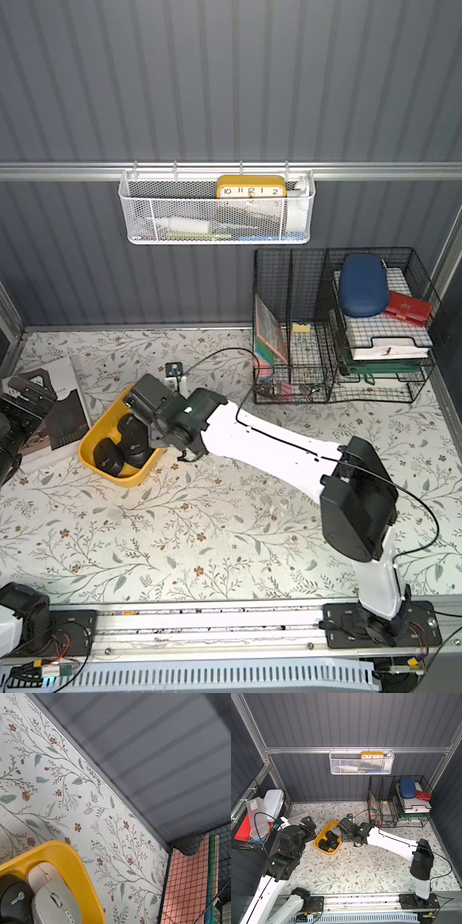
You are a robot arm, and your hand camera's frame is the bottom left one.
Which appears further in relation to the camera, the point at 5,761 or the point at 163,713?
the point at 163,713

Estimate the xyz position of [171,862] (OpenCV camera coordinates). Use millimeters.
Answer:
(130, 116, 751)

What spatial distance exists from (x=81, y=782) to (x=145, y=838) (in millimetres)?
206

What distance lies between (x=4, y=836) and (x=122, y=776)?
1.113 ft

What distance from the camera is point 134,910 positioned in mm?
616

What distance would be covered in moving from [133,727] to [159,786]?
0.15 meters

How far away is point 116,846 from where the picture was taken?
64.2 centimetres

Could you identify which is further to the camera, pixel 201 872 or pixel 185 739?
pixel 201 872

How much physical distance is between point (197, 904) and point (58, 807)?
12.55 inches

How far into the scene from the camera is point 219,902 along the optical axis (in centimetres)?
85.7

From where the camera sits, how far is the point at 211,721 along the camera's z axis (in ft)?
1.89

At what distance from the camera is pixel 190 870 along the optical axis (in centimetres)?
68.7

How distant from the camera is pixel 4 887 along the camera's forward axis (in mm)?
403

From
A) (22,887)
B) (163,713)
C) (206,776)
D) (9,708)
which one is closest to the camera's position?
(22,887)

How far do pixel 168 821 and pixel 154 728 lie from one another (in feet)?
0.81

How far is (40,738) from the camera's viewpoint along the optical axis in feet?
1.90

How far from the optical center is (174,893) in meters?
0.67

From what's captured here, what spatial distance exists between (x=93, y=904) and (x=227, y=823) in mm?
394

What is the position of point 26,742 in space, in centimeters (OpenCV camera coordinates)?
(-17.0, -11.8, 54.6)

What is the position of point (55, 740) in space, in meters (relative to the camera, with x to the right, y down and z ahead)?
(-0.127, -0.137, 0.610)

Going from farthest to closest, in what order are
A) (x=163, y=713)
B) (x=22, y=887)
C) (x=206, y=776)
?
(x=206, y=776)
(x=163, y=713)
(x=22, y=887)

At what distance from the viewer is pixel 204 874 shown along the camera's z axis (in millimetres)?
652
